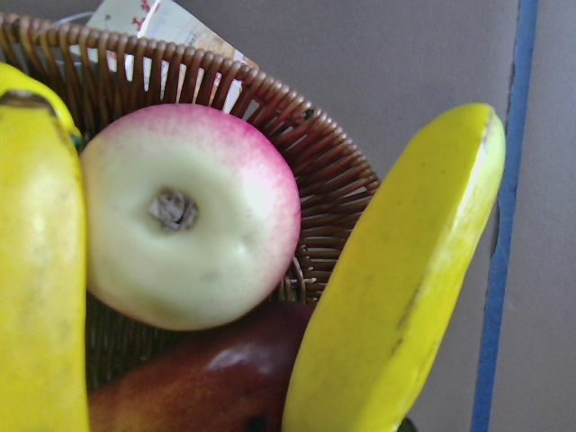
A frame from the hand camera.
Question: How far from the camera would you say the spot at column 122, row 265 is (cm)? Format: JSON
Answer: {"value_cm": 12.2}

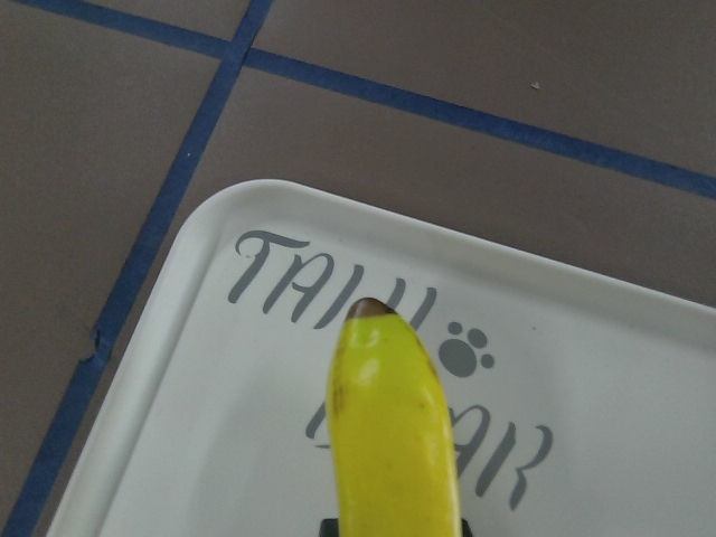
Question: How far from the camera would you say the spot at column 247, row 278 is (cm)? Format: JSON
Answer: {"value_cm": 19.6}

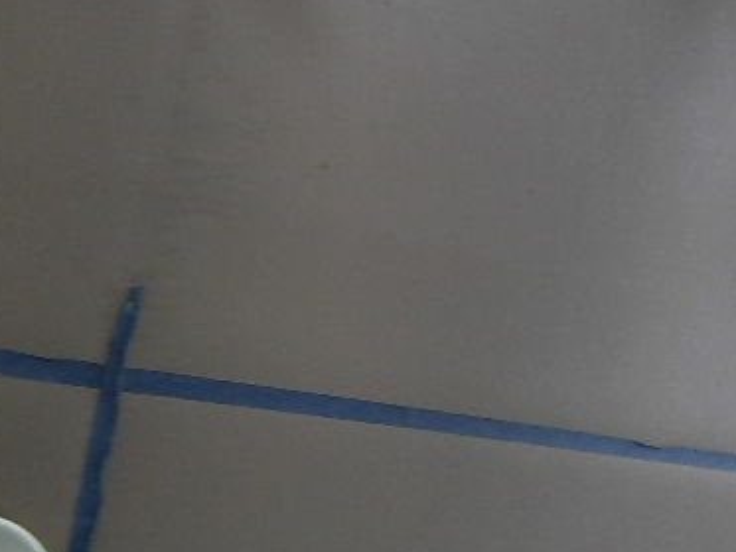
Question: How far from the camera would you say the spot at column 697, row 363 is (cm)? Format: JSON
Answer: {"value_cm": 60.1}

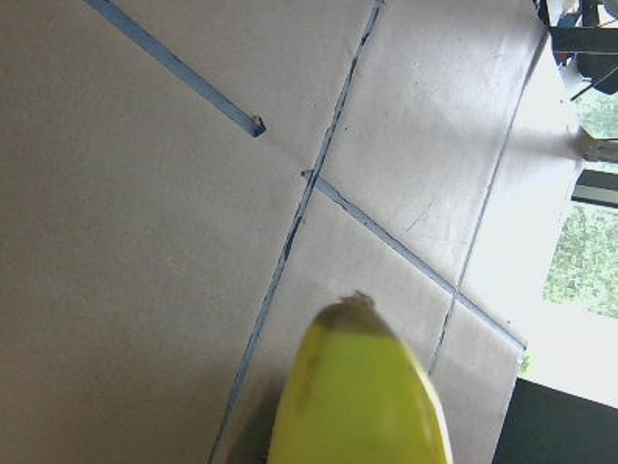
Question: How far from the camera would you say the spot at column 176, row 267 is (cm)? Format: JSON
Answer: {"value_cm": 50.6}

